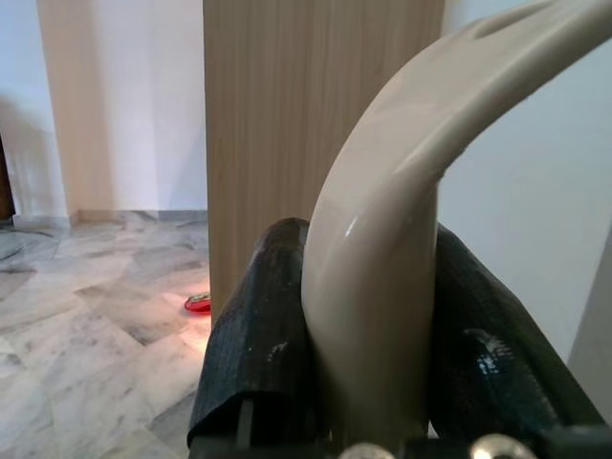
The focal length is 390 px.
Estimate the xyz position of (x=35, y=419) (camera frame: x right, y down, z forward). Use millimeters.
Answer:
(-691, 491, 974)

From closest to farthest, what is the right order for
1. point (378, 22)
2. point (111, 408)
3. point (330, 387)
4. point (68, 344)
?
point (330, 387) → point (378, 22) → point (111, 408) → point (68, 344)

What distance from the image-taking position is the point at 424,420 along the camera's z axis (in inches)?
2.56

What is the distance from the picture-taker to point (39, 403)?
102.6 centimetres

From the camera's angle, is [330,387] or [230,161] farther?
[230,161]

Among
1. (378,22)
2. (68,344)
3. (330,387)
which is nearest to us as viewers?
(330,387)

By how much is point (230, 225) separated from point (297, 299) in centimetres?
73.5

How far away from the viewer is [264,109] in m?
0.73

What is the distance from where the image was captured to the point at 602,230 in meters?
0.42

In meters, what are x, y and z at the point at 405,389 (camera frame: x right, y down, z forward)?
(0.016, 0.026, 0.061)

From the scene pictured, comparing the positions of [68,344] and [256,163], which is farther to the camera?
[68,344]

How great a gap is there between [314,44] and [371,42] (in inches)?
4.33

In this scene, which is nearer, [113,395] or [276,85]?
[276,85]

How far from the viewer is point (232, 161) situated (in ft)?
2.46

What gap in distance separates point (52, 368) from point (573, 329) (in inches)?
52.03

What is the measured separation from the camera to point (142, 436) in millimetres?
940

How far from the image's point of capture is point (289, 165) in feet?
2.50

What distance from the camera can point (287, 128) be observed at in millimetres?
746

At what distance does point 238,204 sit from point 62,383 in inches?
32.14

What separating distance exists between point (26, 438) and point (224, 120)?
0.90 meters

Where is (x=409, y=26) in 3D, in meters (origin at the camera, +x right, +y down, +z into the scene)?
(0.194, -0.380, 0.728)

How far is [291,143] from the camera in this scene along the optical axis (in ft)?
2.47

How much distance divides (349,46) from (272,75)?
6.16 inches
